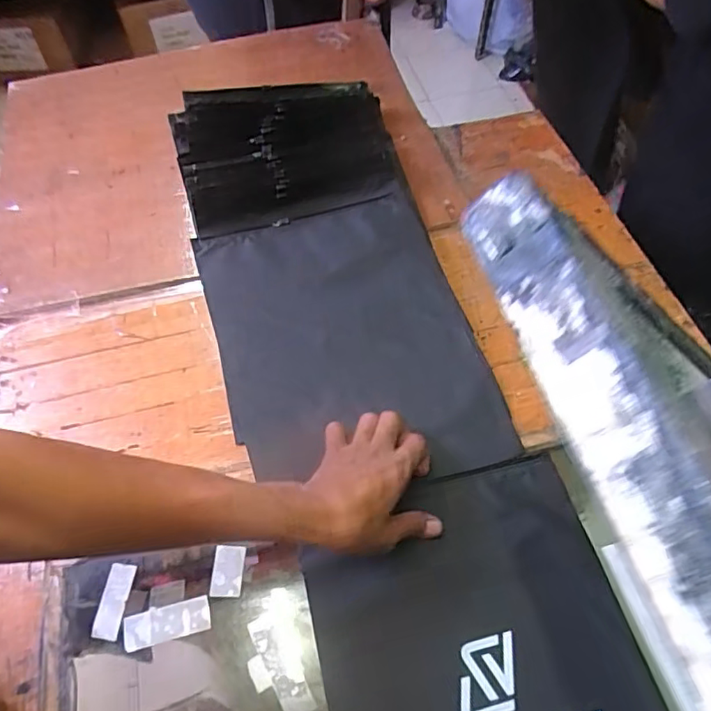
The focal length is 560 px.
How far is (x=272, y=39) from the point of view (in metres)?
0.877

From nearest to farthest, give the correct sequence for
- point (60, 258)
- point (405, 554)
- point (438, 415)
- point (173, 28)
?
point (405, 554) → point (438, 415) → point (60, 258) → point (173, 28)

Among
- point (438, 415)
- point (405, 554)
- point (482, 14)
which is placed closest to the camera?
point (405, 554)

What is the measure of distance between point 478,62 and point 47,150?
6.650ft

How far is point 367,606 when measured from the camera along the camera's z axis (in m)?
0.465

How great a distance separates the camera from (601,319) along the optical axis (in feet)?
0.546

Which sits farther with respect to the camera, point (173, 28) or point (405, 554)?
point (173, 28)

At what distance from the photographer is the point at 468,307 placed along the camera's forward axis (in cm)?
62.4

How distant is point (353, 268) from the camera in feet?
2.042

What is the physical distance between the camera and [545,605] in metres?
0.461

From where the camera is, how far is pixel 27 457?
0.341 metres

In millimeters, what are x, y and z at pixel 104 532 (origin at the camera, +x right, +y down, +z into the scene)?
(-162, 114, 358)

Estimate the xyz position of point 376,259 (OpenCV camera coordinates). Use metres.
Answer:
(0.024, -0.109, 0.632)

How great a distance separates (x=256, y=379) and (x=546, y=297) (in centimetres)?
42.2

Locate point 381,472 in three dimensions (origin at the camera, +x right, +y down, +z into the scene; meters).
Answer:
(0.021, 0.096, 0.457)

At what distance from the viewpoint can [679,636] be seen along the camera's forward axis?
0.136 m

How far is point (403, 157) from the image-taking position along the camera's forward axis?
0.770m

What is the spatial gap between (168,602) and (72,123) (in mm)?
639

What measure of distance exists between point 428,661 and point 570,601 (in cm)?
12.8

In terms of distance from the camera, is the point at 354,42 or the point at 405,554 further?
the point at 354,42

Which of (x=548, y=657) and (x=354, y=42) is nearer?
(x=548, y=657)

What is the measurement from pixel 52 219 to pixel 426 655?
0.631m

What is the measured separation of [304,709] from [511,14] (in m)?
2.384
